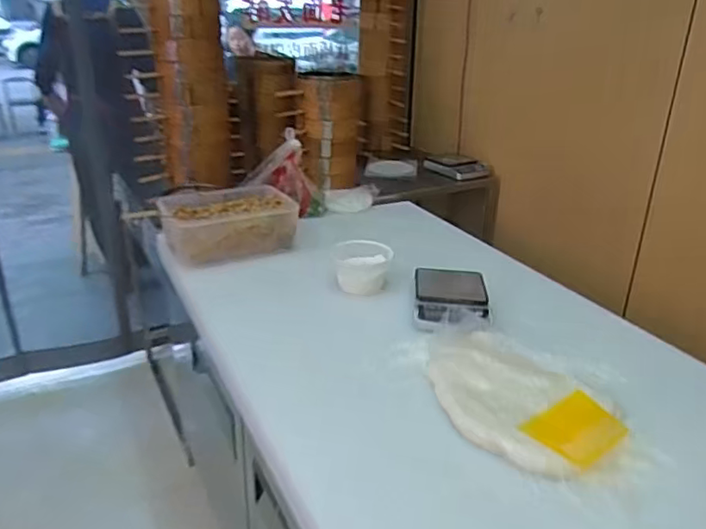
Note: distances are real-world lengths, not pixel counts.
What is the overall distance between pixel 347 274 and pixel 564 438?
0.590 metres

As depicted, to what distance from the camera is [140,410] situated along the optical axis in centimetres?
239.3

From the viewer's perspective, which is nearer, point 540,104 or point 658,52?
point 658,52

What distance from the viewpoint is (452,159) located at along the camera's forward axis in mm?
2163

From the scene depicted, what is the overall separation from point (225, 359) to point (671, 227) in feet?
3.958

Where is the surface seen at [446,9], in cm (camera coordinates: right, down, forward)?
(34.0, -92.8, 213.3)

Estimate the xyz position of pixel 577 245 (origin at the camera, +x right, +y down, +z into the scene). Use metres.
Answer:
(0.714, -0.062, 1.856)

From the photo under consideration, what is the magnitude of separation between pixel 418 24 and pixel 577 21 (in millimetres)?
770

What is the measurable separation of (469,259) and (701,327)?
2.150ft

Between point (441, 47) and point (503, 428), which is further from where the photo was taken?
point (441, 47)

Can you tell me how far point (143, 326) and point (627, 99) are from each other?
1889 millimetres

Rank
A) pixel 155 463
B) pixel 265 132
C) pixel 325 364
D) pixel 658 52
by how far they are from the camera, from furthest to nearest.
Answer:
pixel 155 463 > pixel 265 132 > pixel 658 52 > pixel 325 364

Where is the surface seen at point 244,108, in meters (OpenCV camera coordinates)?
(-0.360, -0.519, 1.955)

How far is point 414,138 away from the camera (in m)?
2.447

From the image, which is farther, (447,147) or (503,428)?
(447,147)

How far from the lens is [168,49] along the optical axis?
1662 millimetres

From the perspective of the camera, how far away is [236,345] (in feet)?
3.660

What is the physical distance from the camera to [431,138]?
2367 mm

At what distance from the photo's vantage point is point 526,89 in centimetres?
194.6

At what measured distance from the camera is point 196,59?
65.73 inches

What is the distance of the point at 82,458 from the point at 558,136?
2.191 metres

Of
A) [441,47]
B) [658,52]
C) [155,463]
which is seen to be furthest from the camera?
[155,463]

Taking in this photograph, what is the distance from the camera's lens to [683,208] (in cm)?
151.3
